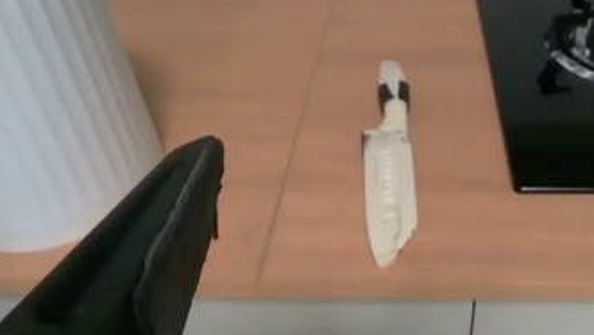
distance camera to pixel (562, 6) = 713 mm
pixel (126, 83) distance from the knife at (390, 167) = 216 mm
the holder at (2, 77) camera range = 386 mm
the knife at (390, 167) depth (from camera) = 486 mm
pixel (487, 128) distance from lens = 535 mm
point-to-point distance pixel (288, 88)–the holder at (2, 77) = 292 mm
